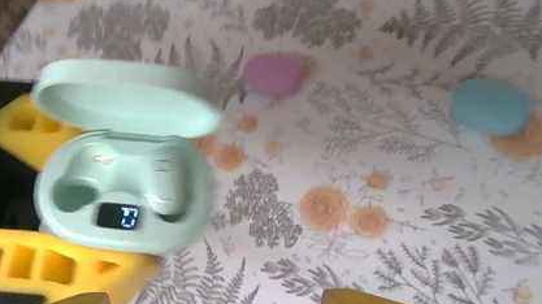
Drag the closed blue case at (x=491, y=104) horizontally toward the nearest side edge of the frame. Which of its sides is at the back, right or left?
left
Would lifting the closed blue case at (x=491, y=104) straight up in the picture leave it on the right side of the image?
yes
